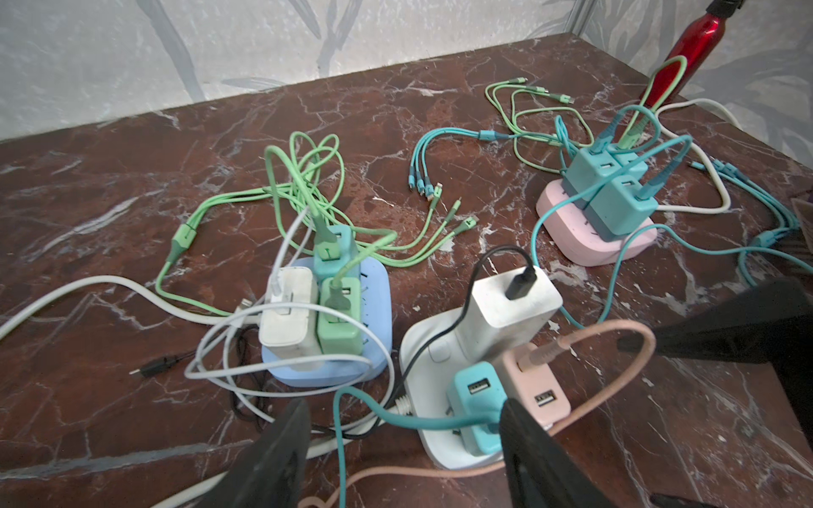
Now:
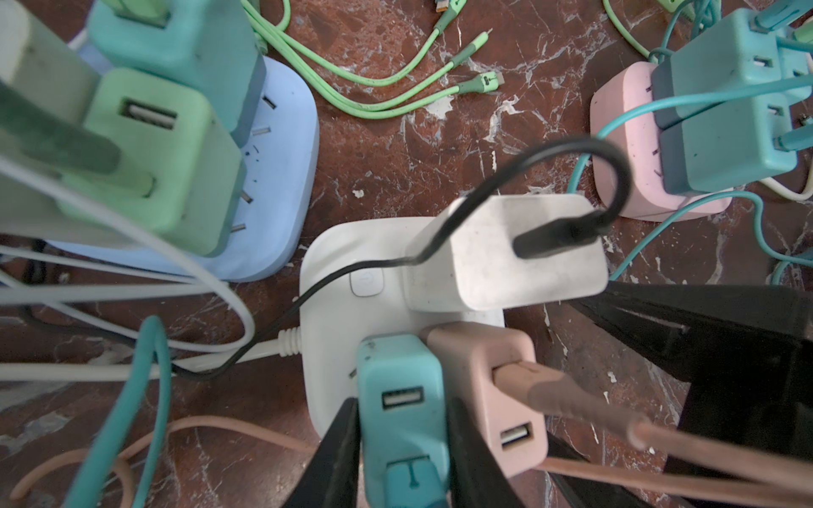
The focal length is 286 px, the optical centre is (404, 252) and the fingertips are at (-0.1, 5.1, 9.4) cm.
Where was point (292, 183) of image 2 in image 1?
[384, 310]
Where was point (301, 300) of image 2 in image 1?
[405, 374]
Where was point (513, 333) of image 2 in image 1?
[528, 343]
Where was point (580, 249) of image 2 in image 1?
[535, 286]
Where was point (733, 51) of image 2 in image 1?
[589, 166]
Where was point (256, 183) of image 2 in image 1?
[367, 315]
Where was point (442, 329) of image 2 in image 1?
[488, 358]
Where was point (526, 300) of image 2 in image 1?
[521, 317]
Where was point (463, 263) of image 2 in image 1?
[484, 308]
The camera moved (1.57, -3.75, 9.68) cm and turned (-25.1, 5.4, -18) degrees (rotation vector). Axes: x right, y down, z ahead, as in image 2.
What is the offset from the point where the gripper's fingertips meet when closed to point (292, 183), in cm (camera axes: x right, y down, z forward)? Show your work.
In image 1: (384, 310)
Lens distortion: small
Corrected for the turn = (384, 310) rotated by (25.1, -5.4, 18) degrees = (359, 171)
Parallax in x = 359 - 292 = 67 px
Pixels from centre = 359 - 404 = -45 px
Depth = (focal length * move right - pixels from centre * move ahead) / parallax = (286 * 1.57 - (-45) * 9.68) / 67 = (449.02 - (-435.6)) / 67 = 884.62 / 67 = 13.2 cm
Right of the camera ~ -5.2 cm
Down from the camera ~ -3.0 cm
From the fingertips = (right, down, depth) - fingertips = (-5.2, -3.0, 13.2) - (-0.1, 5.1, 9.4) = (-5.1, -8.1, 3.8) cm
Between the fingers? no
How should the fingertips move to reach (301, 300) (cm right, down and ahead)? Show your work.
In image 1: (405, 374)
Lens distortion: small, but non-square pixels can throw off triangulation
Depth by eye ~ 12.1 cm
Right of the camera = (x - centre x) * depth / focal length = (301 - 404) * 12.1 / 286 = -4.4 cm
Down from the camera = (y - centre y) * depth / focal length = (300 - 252) * 12.1 / 286 = 2.0 cm
From the fingertips = (right, down, depth) - fingertips = (-4.4, 2.0, 12.1) - (-0.1, 5.1, 9.4) = (-4.3, -3.1, 2.7) cm
Between the fingers? no
